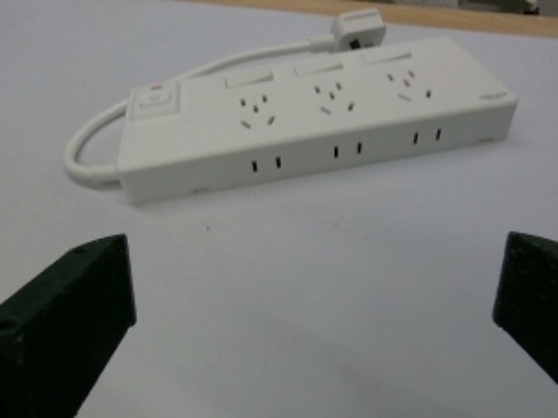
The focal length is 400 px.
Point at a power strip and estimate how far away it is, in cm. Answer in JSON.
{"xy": [254, 124], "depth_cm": 21.7}
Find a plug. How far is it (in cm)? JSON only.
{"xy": [359, 24], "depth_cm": 27.2}
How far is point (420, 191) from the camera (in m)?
0.206
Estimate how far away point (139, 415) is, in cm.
14.4
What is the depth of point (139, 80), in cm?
32.0
